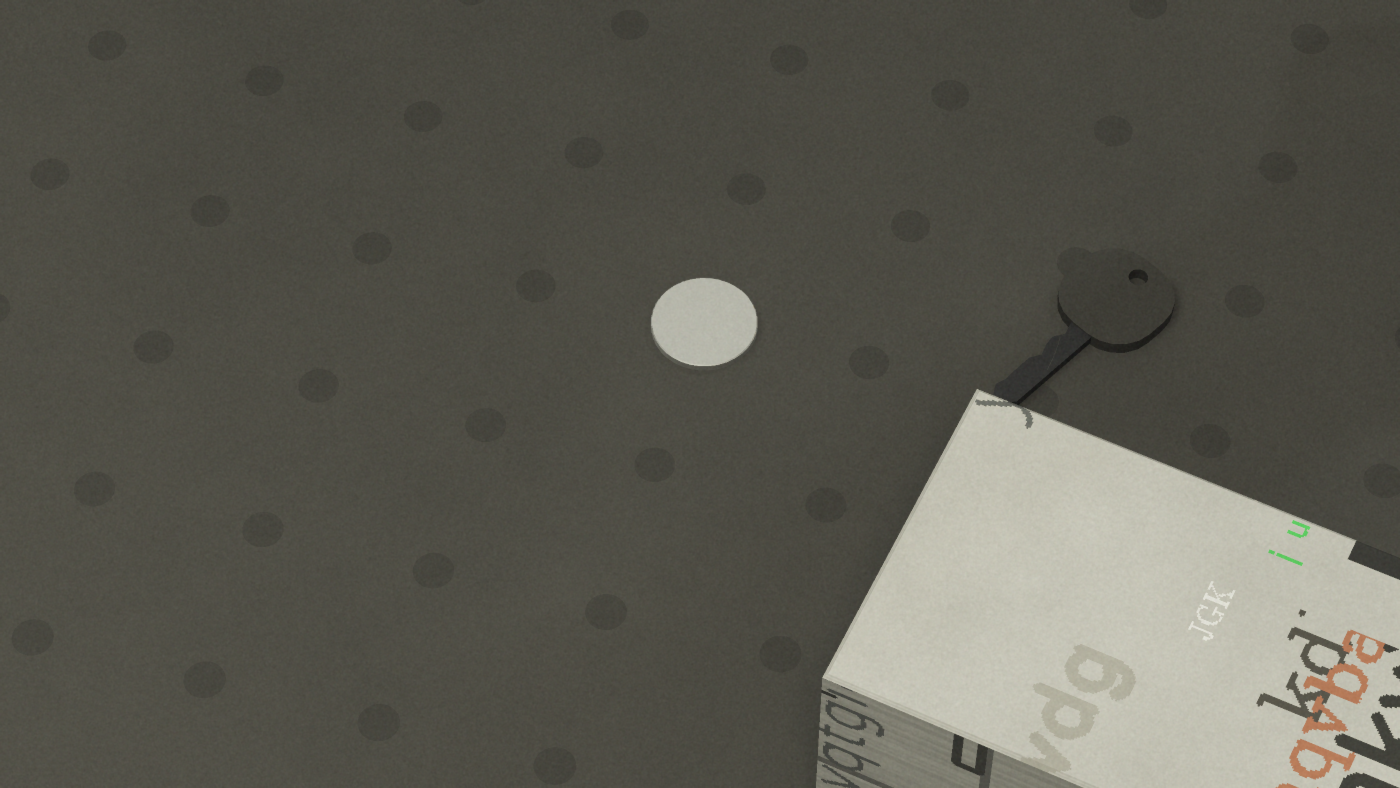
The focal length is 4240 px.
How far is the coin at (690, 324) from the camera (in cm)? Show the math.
Actual span ~ 2.2 cm
Opposite edges: (651, 324), (757, 324)
Apparent span = 757 - 651 = 106 px
Depth = focal length * actual span / apparent span = 4240 * 2.2 / 106 = 88.0 cm
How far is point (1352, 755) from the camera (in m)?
0.73
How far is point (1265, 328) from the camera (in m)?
0.87
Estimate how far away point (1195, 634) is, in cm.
74.7
